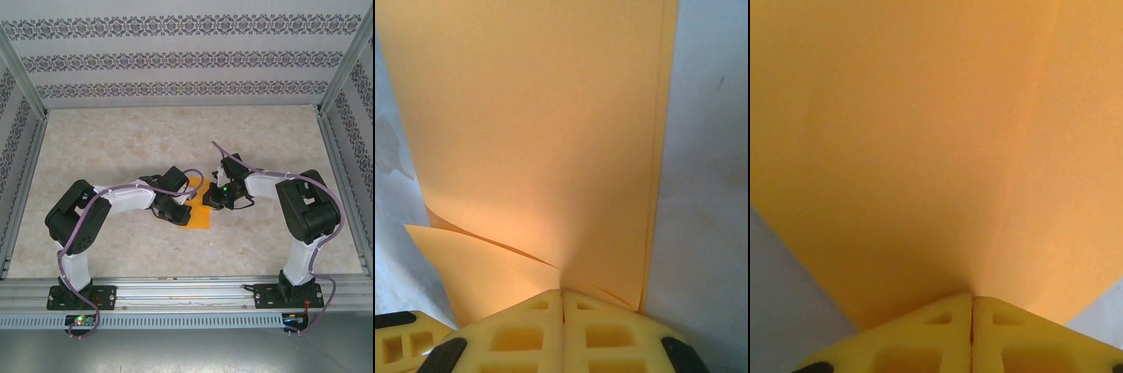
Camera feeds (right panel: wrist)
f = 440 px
Move the jaws to point at the sheet located at 954,112: how far each way in mm? Answer in a sentence.
Aligning the claw with the sheet located at 954,112 in the tool frame takes 4 mm left and 44 mm up.
How far is the sheet located at 954,112 from me, looking through this camera in mm? Answer in a sentence.
The sheet located at 954,112 lies at roughly 82 mm from the camera.
